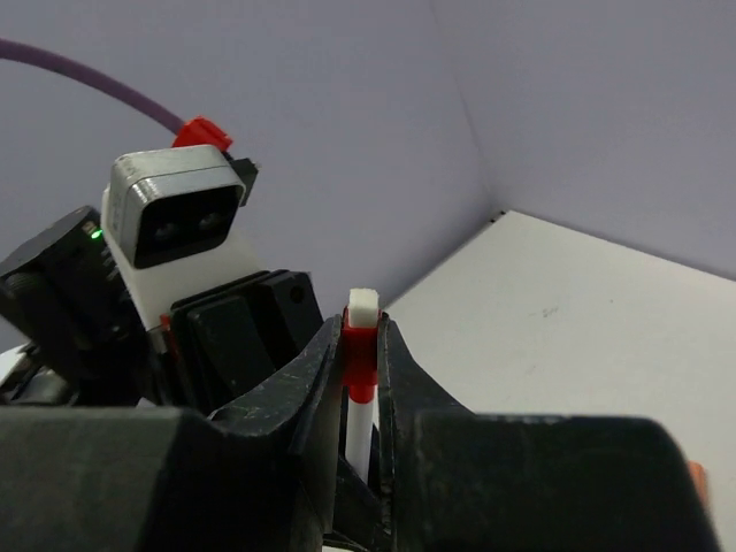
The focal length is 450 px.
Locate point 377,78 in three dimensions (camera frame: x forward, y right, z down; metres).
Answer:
(0.742, 0.001, -0.321)

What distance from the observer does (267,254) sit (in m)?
0.746

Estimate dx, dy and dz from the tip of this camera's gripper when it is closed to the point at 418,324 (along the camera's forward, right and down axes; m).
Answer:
(0.635, 0.076, 0.070)

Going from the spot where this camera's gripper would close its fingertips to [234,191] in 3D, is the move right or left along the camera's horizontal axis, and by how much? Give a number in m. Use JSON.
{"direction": "left", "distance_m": 0.050}

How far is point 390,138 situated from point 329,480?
0.744 metres

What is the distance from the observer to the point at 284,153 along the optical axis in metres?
0.704

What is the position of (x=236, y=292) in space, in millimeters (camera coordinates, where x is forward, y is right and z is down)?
(190, -59, 8)

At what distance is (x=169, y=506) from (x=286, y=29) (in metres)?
0.725

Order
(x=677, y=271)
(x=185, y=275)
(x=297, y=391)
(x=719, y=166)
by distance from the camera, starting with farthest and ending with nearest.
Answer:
(x=677, y=271) > (x=719, y=166) > (x=185, y=275) > (x=297, y=391)

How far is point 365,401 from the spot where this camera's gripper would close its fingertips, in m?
0.027

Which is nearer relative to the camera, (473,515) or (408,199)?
(473,515)

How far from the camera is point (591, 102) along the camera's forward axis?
610 millimetres

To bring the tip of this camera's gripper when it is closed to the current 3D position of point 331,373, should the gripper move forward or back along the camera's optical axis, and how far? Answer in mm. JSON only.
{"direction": "back", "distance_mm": 44}

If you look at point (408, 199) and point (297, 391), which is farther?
point (408, 199)

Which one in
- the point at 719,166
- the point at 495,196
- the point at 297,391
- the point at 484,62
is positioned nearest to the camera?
the point at 297,391

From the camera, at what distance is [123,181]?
0.504 ft

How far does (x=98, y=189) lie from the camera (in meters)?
0.592

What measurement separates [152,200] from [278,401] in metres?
0.103

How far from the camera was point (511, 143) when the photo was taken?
79.9 cm

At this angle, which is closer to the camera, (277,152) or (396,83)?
(277,152)

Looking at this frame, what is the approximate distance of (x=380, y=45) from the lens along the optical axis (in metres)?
0.725

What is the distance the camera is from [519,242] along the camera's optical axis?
834mm

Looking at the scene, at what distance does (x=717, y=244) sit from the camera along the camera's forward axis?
58.6 centimetres

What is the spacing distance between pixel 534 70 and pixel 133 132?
564 mm

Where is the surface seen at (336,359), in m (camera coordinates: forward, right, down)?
(0.117, -0.011, 0.022)

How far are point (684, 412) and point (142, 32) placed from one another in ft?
2.586

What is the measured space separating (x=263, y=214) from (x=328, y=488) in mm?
659
